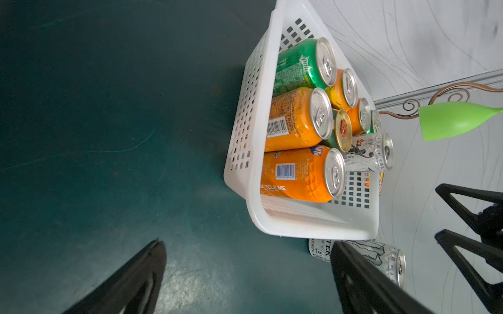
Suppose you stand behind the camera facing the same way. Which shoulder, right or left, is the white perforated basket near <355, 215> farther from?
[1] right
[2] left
2
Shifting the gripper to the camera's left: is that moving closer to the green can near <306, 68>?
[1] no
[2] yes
1
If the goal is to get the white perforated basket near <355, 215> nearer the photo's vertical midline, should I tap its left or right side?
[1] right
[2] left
1
